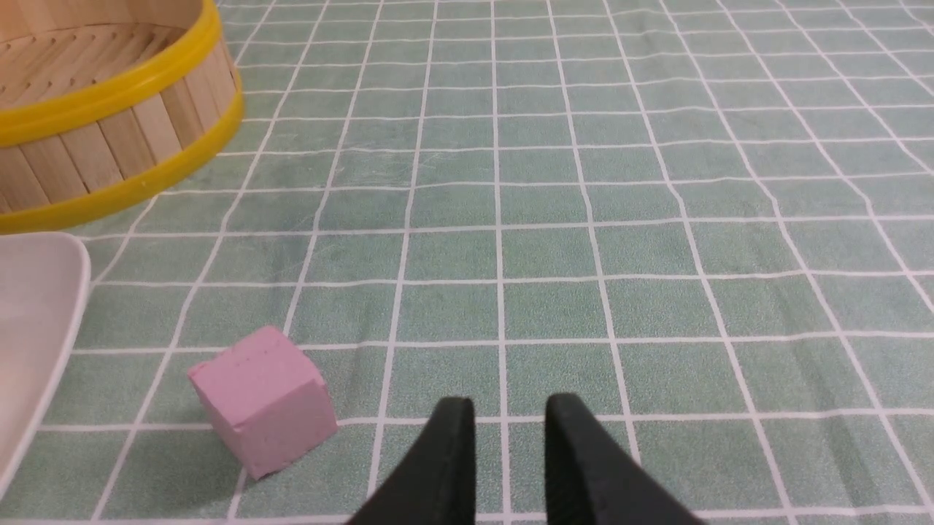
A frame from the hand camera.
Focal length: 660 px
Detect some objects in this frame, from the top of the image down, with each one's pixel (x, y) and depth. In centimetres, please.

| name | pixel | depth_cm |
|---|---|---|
| yellow wooden basket | [106, 106] | 33.6 |
| white bowl | [44, 277] | 30.2 |
| pink cube | [270, 405] | 22.4 |

